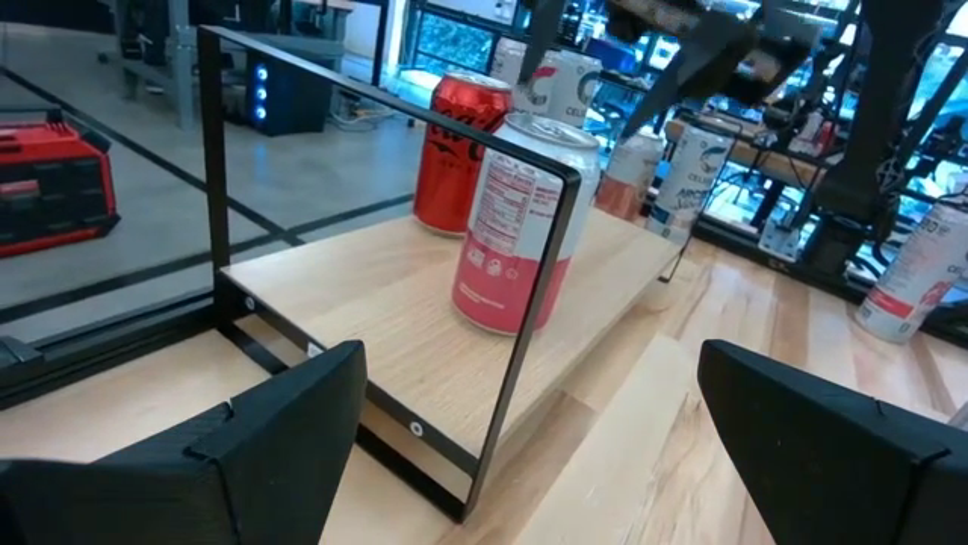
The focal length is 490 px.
The gap from the gripper tips to the pink can seen at (515,227) is around 18 cm.
